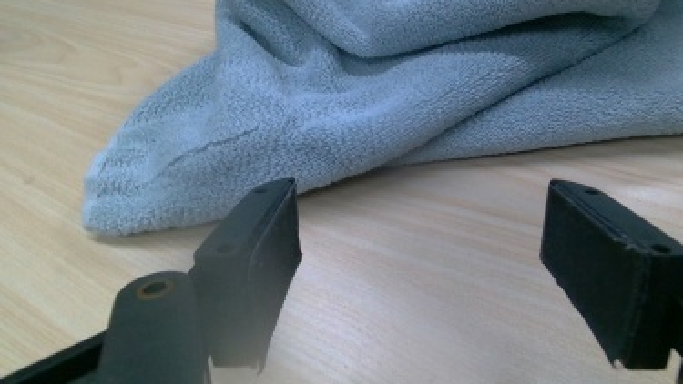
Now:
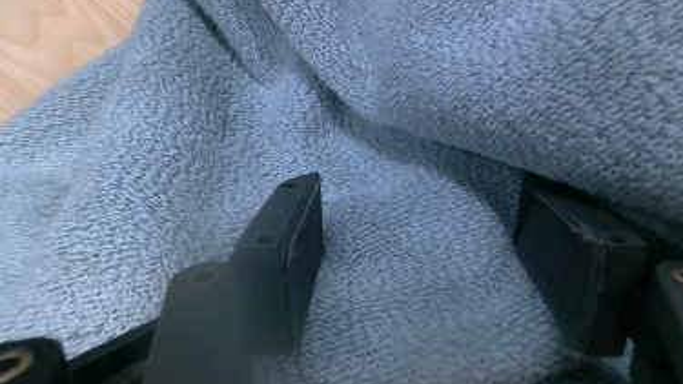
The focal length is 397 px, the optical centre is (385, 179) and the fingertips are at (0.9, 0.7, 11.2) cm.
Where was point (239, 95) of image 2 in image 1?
[286, 79]
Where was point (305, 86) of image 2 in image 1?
[324, 54]
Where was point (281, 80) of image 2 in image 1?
[309, 63]
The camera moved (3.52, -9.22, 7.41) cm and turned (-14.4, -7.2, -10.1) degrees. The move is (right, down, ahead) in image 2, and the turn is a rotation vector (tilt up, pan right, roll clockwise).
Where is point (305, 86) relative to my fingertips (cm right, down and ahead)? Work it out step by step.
Match in image 1: (324, 54)
Lens distortion: small
With the camera's turn undone = (324, 54) rotated by (14.4, 7.2, 10.1) degrees = (405, -71)
Shift in y = -71 − 86 = -157 px
Pixels from centre = -71 − 179 = -250 px
Depth = (focal length × move down − pixels from centre × move ahead) ÷ shift = (397 × (-9.22) − (-250) × 7.41) ÷ (-157) = (-3660.34 − (-1852.5)) ÷ (-157) = -1807.84 ÷ (-157) = 11.5 cm
Right of the camera = (x − centre x) × depth ÷ focal length = (305 − 385) × 11.5 ÷ 397 = -2.3 cm
Down from the camera = (y − centre y) × depth ÷ focal length = (86 − 179) × 11.5 ÷ 397 = -2.7 cm
From the fingertips = (right, down, depth) − fingertips = (-2.3, -2.7, 11.5) − (0.9, 0.7, 11.2) = (-3.2, -3.4, 0.3) cm
Would the fingertips close on that exact spot? no
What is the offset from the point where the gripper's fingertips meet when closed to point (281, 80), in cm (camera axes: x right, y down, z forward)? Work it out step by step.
Match in image 1: (309, 63)
Lens distortion: small
With the camera's turn undone = (309, 63) rotated by (14.4, 7.2, 10.1) degrees = (387, -62)
Shift in y = -62 − 80 = -142 px
Pixels from centre = -62 − 179 = -241 px
Depth = (focal length × move down − pixels from centre × move ahead) ÷ shift = (397 × (-9.22) − (-241) × 7.41) ÷ (-142) = (-3660.34 − (-1785.81)) ÷ (-142) = -1874.53 ÷ (-142) = 13.2 cm
Right of the camera = (x − centre x) × depth ÷ focal length = (281 − 385) × 13.2 ÷ 397 = -3.5 cm
Down from the camera = (y − centre y) × depth ÷ focal length = (80 − 179) × 13.2 ÷ 397 = -3.3 cm
From the fingertips = (right, down, depth) − fingertips = (-3.5, -3.3, 13.2) − (0.9, 0.7, 11.2) = (-4.4, -4.0, 2.0) cm
Would the fingertips close on that exact spot? no
